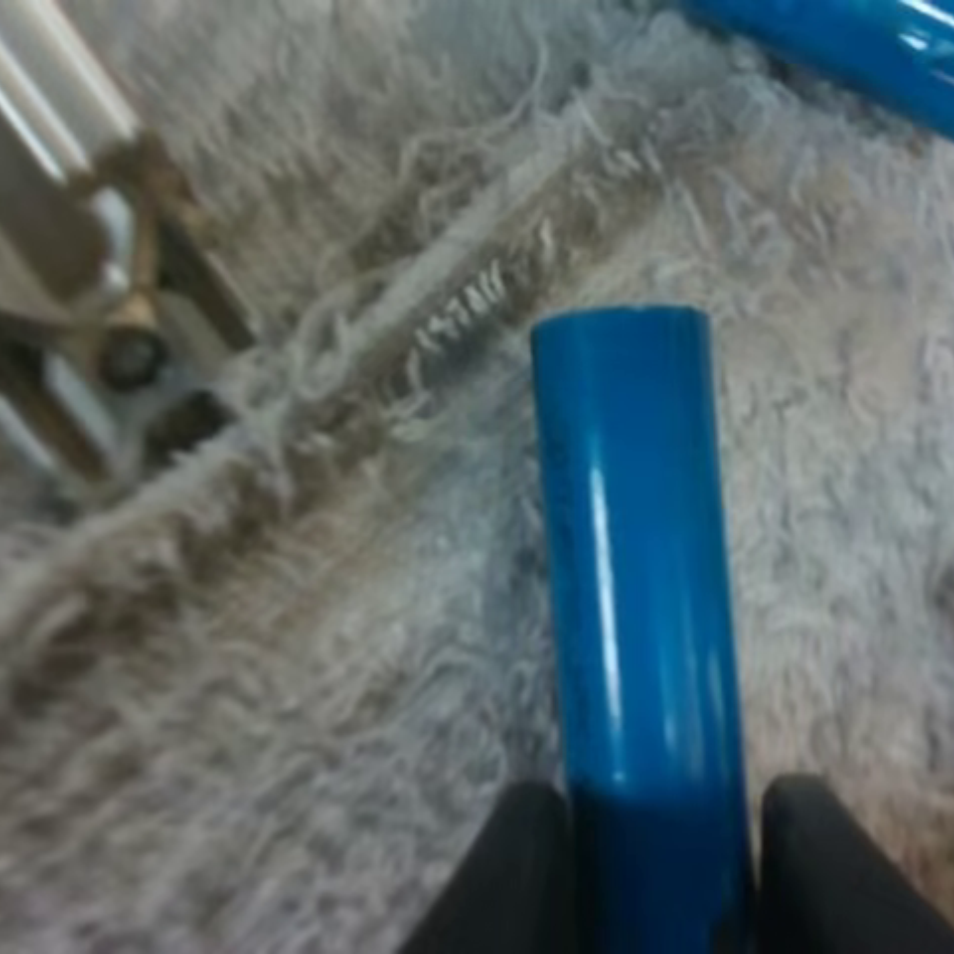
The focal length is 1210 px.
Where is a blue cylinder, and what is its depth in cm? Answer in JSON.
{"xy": [623, 376], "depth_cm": 10.0}
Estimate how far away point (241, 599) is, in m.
0.123
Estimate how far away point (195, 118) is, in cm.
12.1
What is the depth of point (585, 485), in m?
0.100
